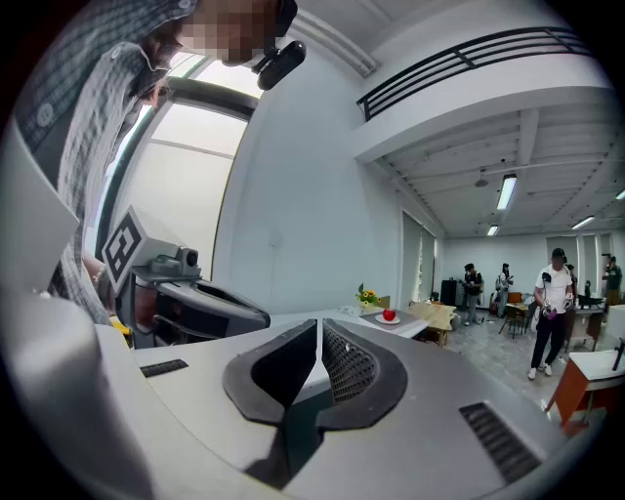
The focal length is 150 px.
| the apple @ column 389, row 314 z distance from camera | 0.80 meters |
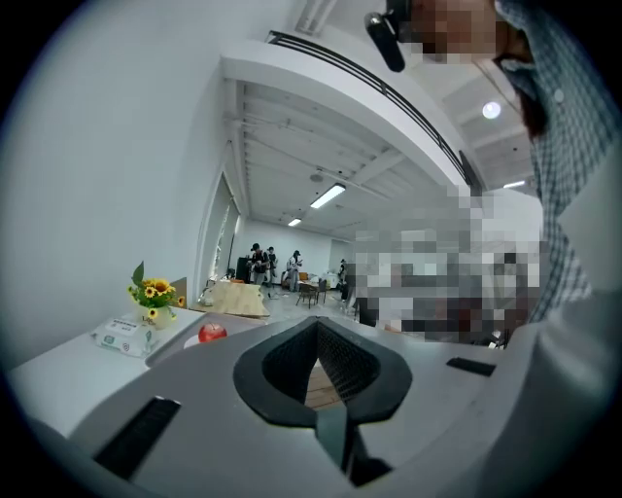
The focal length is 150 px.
| the apple @ column 212, row 333 z distance from camera | 0.31 meters |
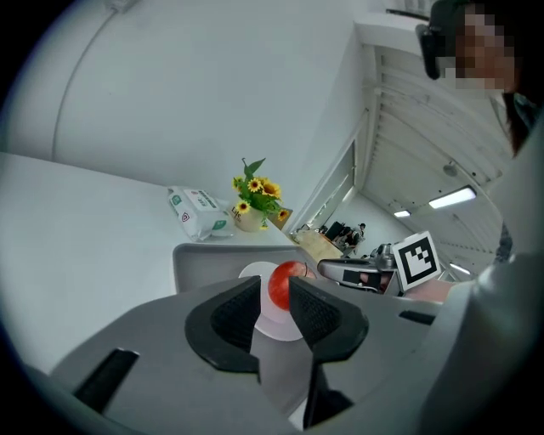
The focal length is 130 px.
| the spot at pixel column 214, row 104 z distance from camera | 0.36 meters |
